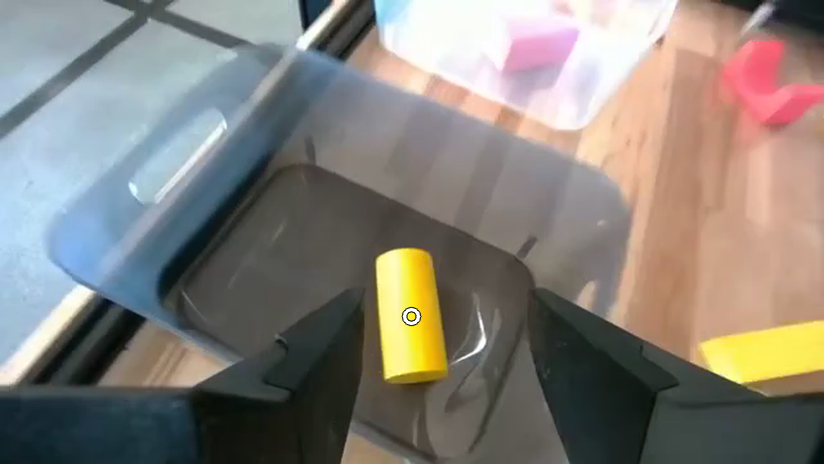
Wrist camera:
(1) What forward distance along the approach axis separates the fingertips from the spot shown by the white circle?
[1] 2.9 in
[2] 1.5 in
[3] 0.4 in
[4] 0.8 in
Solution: 1
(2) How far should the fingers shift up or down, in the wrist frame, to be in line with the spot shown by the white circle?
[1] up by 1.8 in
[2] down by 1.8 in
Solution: 2
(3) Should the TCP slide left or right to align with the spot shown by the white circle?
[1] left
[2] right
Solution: 1
